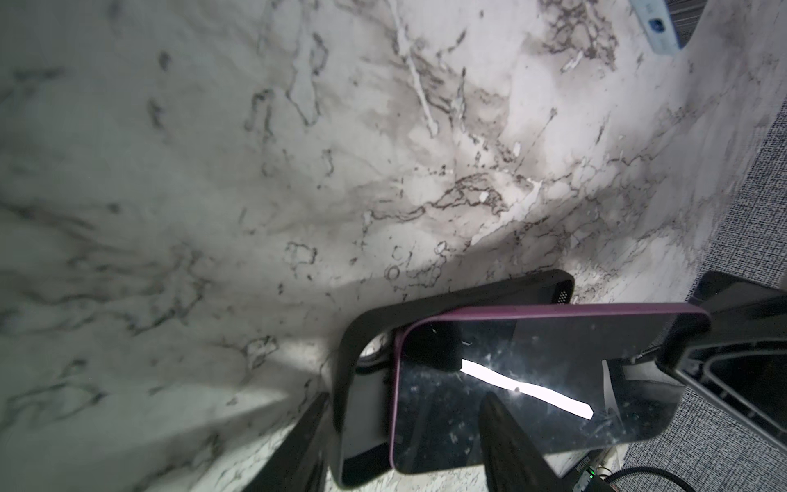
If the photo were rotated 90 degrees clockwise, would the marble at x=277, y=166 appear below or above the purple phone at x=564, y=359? Above
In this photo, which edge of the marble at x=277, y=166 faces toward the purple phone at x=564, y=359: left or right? Right
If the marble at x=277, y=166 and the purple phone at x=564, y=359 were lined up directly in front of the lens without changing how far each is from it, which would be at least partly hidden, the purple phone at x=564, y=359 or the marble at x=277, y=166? The purple phone
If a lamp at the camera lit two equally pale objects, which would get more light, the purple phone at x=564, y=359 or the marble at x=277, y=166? The marble
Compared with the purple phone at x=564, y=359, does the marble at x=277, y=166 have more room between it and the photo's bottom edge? Yes
